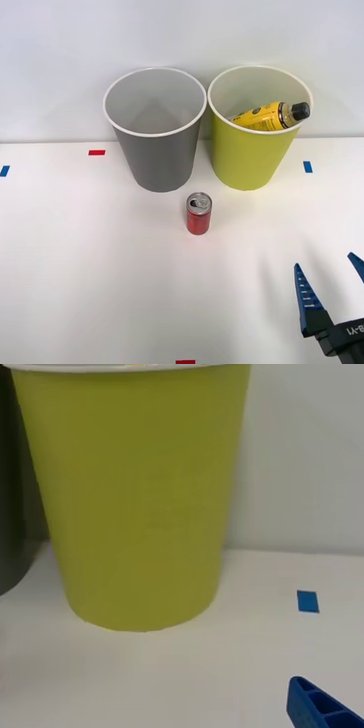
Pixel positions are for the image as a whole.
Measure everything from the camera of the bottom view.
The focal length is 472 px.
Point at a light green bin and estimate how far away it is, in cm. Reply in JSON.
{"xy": [138, 486], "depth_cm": 35.2}
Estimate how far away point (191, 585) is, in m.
0.424
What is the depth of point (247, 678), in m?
0.375
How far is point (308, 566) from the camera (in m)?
0.525
